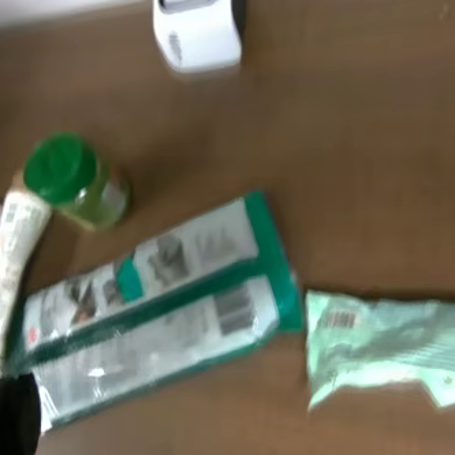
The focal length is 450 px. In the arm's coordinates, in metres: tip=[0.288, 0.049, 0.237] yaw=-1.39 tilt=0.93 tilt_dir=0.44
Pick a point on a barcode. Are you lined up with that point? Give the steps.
Barcode: at (235, 309)
Going straight down, the gripper lands at: (355, 445)
Error right in the picture ~ -0.082 m
Error up in the picture ~ 0.099 m
Picture right, in the arm's axes = (cos(yaw), sin(yaw)) = (cos(-1.39), sin(-1.39)) = (0.180, -0.984)
Picture up, in the arm's axes = (-sin(yaw), cos(yaw)) = (0.984, 0.180)
Move = error right * picture right + error up * picture up = -0.082 * (0.180, -0.984) + 0.099 * (0.984, 0.180) = (0.083, 0.099) m
Goal = tip + move = (0.288, 0.049) + (0.083, 0.099) = (0.371, 0.148) m
Length of the move = sqrt(0.083**2 + 0.099**2) = 0.129 m
Lined up (within 0.02 m)? 0.129 >= 0.02, so no
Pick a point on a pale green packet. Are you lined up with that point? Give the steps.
Pale green packet: at (387, 342)
Going straight down, the gripper lands at: (355, 445)
Error right in the picture ~ 0.029 m
Error up in the picture ~ 0.061 m
Picture right, in the arm's axes = (cos(yaw), sin(yaw)) = (cos(-1.39), sin(-1.39)) = (0.180, -0.984)
Picture up, in the arm's axes = (-sin(yaw), cos(yaw)) = (0.984, 0.180)
Move = error right * picture right + error up * picture up = 0.029 * (0.180, -0.984) + 0.061 * (0.984, 0.180) = (0.065, -0.018) m
Goal = tip + move = (0.288, 0.049) + (0.065, -0.018) = (0.353, 0.031) m
Length of the move = sqrt(0.065**2 + (-0.018)**2) = 0.067 m
Lined up (within 0.02 m)? 0.067 >= 0.02, so no
